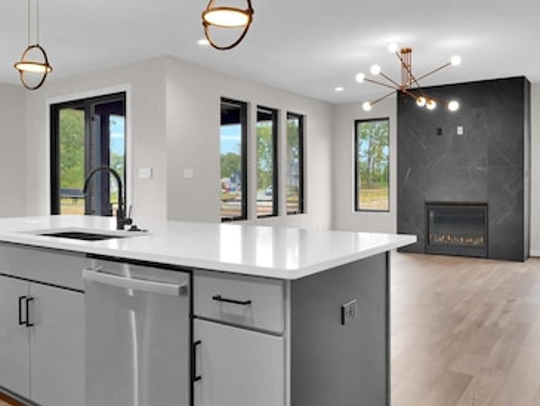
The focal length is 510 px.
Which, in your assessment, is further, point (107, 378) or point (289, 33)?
point (289, 33)

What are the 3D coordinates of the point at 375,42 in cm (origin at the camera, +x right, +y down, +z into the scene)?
(112, -174, 551)

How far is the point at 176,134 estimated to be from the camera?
234 inches

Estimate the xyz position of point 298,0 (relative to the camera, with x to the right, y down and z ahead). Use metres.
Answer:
(0.23, -1.69, 4.20)

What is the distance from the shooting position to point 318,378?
69.9 inches

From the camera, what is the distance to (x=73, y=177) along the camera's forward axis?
7223 millimetres

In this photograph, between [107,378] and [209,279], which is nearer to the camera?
[209,279]

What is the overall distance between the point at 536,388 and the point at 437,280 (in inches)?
126

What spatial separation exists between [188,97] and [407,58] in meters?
2.68

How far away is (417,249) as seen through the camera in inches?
333

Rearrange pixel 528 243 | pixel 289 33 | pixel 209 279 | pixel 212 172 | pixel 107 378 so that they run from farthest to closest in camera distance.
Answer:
pixel 528 243 > pixel 212 172 > pixel 289 33 > pixel 107 378 > pixel 209 279

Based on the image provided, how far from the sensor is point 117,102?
23.0 ft

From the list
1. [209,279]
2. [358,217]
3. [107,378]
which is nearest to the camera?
[209,279]

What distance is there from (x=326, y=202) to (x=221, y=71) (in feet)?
11.9

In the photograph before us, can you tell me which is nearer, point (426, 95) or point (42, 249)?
point (42, 249)

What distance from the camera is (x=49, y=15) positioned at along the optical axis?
174 inches

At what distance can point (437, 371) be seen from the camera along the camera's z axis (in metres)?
3.18

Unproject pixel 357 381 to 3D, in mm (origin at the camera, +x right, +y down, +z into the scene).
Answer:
(342, 707, 2054)

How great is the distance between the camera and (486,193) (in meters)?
7.76

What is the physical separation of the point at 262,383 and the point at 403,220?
23.8 feet

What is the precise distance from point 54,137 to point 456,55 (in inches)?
219

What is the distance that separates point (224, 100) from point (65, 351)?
5.18 metres

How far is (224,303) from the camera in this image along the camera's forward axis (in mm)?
1702
